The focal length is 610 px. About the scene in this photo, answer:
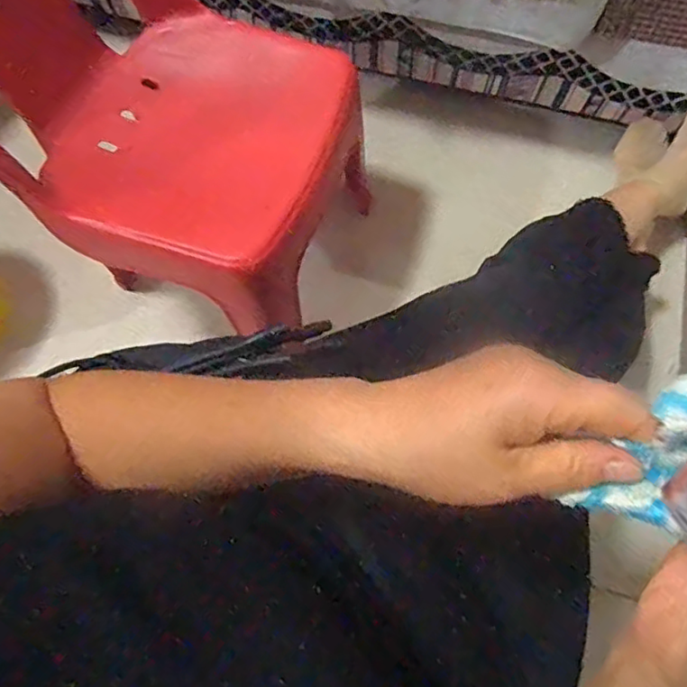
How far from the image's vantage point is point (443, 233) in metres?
1.141

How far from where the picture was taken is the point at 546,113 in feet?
3.139

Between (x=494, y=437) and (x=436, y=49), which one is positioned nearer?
(x=494, y=437)

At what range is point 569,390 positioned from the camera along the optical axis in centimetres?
23.5

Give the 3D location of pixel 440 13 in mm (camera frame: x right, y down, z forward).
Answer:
(139, -476, 796)

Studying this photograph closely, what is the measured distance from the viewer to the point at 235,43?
70.8cm

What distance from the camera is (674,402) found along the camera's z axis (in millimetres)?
214

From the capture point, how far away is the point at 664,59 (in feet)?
2.580

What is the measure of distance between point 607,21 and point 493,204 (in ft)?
1.321

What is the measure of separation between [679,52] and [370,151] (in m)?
0.532

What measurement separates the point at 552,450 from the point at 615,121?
0.863m

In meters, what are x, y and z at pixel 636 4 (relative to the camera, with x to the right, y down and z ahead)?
(0.380, -0.440, 0.701)

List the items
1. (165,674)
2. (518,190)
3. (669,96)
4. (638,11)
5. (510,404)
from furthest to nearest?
(518,190) > (669,96) > (638,11) > (165,674) > (510,404)

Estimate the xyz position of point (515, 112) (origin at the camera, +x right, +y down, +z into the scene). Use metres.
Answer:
(0.296, -0.400, 0.970)

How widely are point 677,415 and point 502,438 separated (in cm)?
6.5

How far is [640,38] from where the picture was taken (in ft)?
2.478

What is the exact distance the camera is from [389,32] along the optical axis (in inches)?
35.59

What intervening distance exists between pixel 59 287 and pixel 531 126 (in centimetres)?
80.9

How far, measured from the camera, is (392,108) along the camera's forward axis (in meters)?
1.033

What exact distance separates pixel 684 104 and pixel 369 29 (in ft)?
1.660

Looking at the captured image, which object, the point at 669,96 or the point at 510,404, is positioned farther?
the point at 669,96

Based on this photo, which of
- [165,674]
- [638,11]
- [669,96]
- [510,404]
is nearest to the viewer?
[510,404]

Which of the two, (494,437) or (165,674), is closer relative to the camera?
(494,437)
